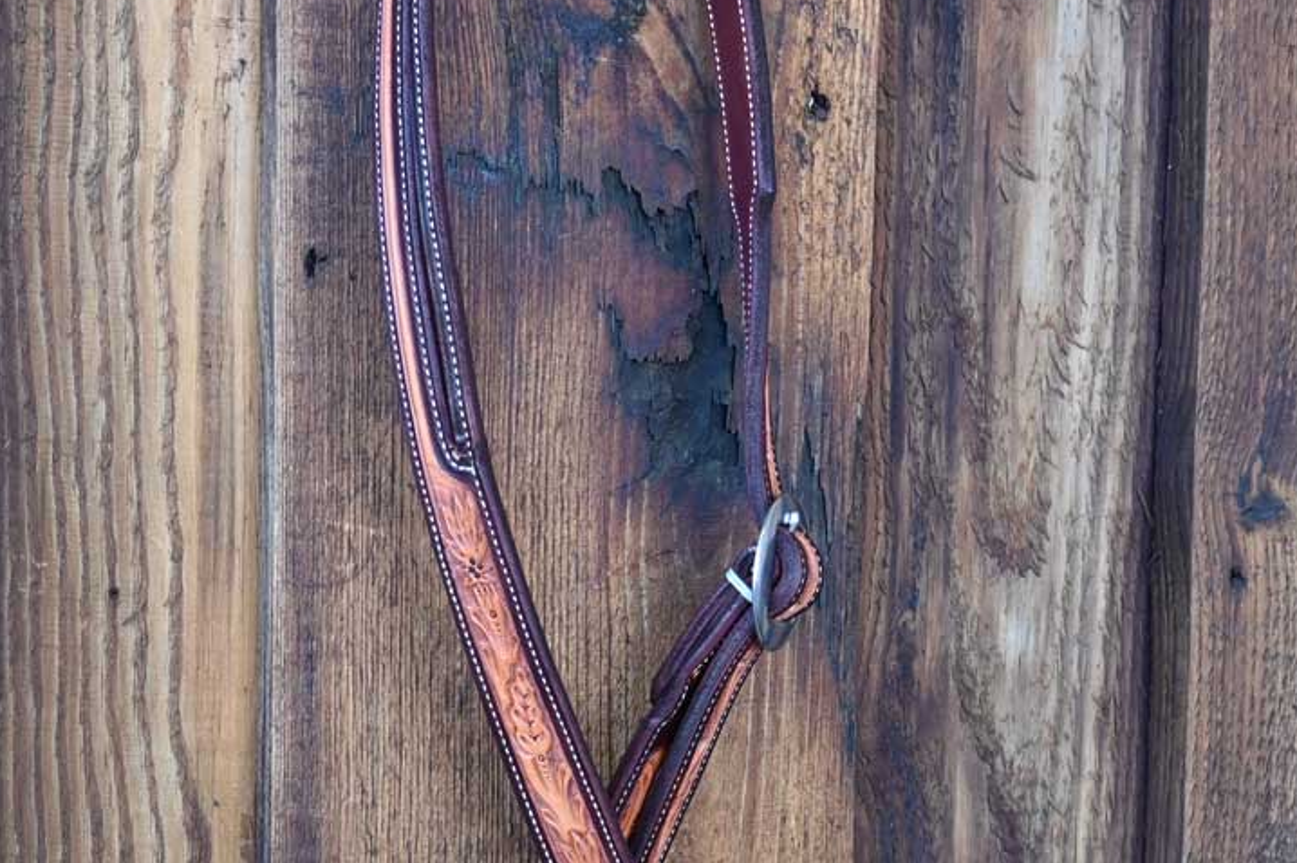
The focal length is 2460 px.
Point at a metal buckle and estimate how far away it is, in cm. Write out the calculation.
Position in the image: (765, 571)
Edges: (757, 640), (783, 491)
Apparent size = √((783 − 757)² + (640 − 491)²) = 151 px
Physical size ≈ 4.7 cm
Depth = focal length × physical size ÷ apparent size = 2460 × 4.7 ÷ 151 = 76.6 cm
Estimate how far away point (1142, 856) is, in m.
0.87
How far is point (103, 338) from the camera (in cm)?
80.5
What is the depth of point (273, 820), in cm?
79.3
